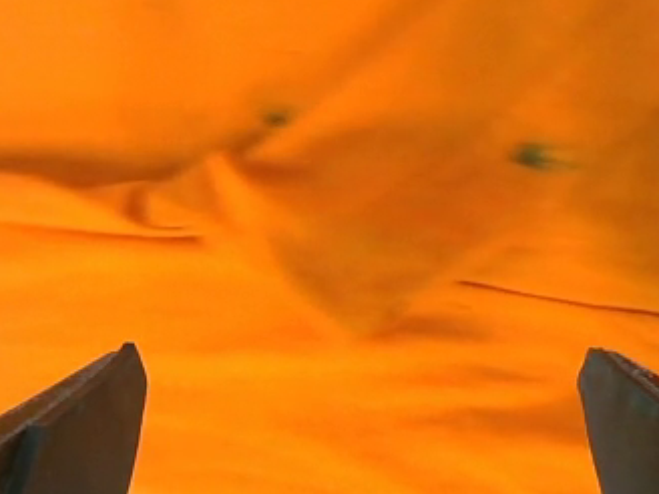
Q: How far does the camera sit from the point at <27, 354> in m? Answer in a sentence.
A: I'd estimate 0.235 metres.
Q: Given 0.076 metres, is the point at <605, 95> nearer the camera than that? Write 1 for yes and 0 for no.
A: 0
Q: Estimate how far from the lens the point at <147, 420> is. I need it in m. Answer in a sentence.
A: It's roughly 0.228 metres from the lens.
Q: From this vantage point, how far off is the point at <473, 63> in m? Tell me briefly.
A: Somewhere near 0.169 metres.
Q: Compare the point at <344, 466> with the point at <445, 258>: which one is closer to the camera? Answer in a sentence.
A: The closer one is the point at <445, 258>.
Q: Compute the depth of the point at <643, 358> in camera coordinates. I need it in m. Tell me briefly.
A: Estimated at 0.174 metres.
